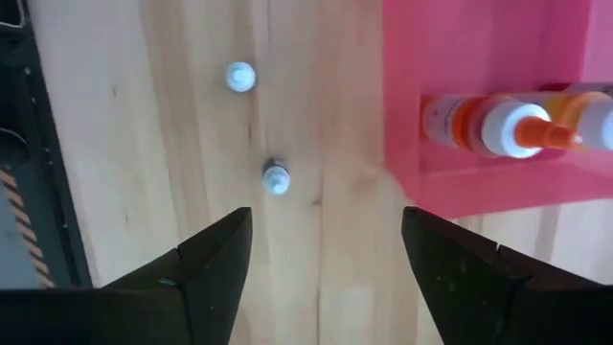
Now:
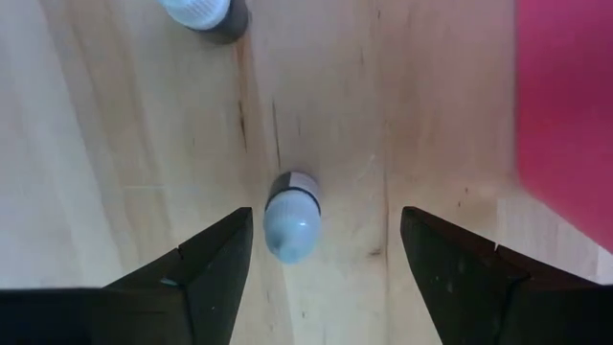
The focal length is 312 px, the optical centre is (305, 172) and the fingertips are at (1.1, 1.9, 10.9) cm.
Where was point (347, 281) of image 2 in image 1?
[299, 220]
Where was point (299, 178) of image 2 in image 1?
[278, 160]
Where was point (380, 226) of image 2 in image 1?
[318, 187]
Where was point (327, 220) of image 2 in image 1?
[290, 183]
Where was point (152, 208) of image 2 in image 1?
[196, 175]
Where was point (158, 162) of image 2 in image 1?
[203, 151]
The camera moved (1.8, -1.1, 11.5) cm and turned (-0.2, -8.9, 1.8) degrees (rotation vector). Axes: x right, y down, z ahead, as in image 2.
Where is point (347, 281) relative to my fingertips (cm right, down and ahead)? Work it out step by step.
Same point in image 1: (299, 220)
Lens distortion: small
Without the rotation = (299, 220) rotated by (0.2, 8.9, -1.8) degrees = (349, 219)
Parallax in y = 219 - 281 = -62 px
Pixels from centre = 219 - 172 = 47 px
Depth = (focal length * move down - pixels from centre * move ahead) / parallax = (312 * (-1.1) - 47 * 11.5) / (-62) = (-343.2 - 540.5) / (-62) = -883.7 / (-62) = 14.3 cm
Right of the camera = (x - centre x) * depth / focal length = (347 - 305) * 14.3 / 312 = 1.9 cm
Down from the camera = (y - centre y) * depth / focal length = (281 - 172) * 14.3 / 312 = 5.0 cm
Offset = (right, down, depth) - fingertips = (1.9, 5.0, 14.3) - (1.1, 1.9, 10.9) = (0.8, 3.1, 3.4) cm
Would the fingertips close on that exact spot? no
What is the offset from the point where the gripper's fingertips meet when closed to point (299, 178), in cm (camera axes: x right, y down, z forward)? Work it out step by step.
Same point in image 1: (278, 160)
Lens distortion: small
Without the rotation = (278, 160) rotated by (0.2, 8.9, -1.8) degrees = (326, 159)
Parallax in x = 326 - 299 = 27 px
Pixels from centre = 326 - 305 = 21 px
Depth = (focal length * move right - pixels from centre * move ahead) / parallax = (312 * 1.8 - 21 * 11.5) / 27 = (561.6 - 241.5) / 27 = 320.1 / 27 = 11.9 cm
Right of the camera = (x - centre x) * depth / focal length = (299 - 305) * 11.9 / 312 = -0.2 cm
Down from the camera = (y - centre y) * depth / focal length = (178 - 172) * 11.9 / 312 = 0.2 cm
Offset = (right, down, depth) - fingertips = (-0.2, 0.2, 11.9) - (1.1, 1.9, 10.9) = (-1.3, -1.7, 1.0) cm
Would the fingertips close on that exact spot? maybe
